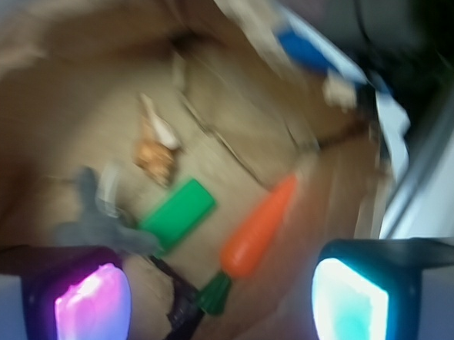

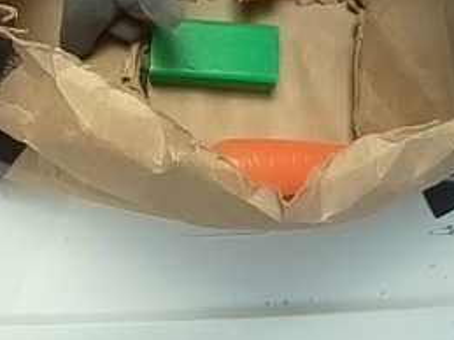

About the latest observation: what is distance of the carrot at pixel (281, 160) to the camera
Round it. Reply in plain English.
The distance between the lens and the carrot at pixel (281, 160) is 11 inches.
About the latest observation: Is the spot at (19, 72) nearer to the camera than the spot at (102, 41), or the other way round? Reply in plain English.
Measured from the camera, the closer of the spot at (102, 41) and the spot at (19, 72) is the spot at (19, 72).
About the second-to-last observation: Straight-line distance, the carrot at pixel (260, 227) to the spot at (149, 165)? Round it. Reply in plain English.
Taking depth into account, the carrot at pixel (260, 227) and the spot at (149, 165) are 4 inches apart.
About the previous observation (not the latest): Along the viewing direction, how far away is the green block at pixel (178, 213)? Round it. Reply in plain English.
By my estimate, the green block at pixel (178, 213) is 7 inches from the camera.
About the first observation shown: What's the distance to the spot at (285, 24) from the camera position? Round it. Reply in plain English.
The z-distance from the camera to the spot at (285, 24) is 5 inches.
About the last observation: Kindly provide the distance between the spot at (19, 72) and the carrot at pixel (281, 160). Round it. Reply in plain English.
The Euclidean distance from the spot at (19, 72) to the carrot at pixel (281, 160) measures 5 inches.
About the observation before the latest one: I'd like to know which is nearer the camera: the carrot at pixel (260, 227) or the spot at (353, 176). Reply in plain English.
Of the carrot at pixel (260, 227) and the spot at (353, 176), the one in front from the camera's view is the spot at (353, 176).
